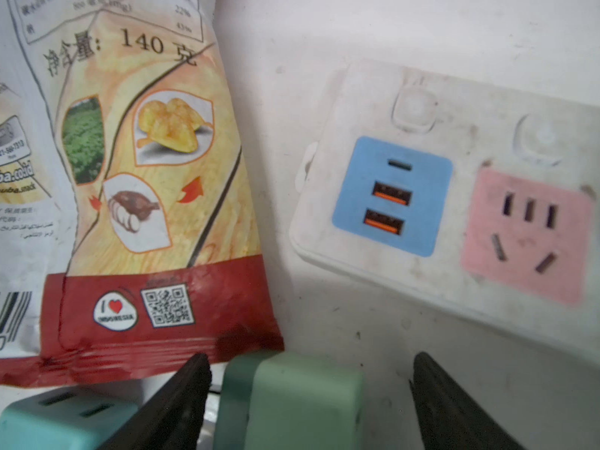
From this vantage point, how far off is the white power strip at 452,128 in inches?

3.4

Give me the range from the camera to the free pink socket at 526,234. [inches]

3.0

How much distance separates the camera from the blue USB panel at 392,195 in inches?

3.4

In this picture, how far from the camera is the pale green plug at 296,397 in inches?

3.2

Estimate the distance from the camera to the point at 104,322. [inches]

3.9

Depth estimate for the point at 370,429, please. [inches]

3.8

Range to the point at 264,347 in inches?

4.0

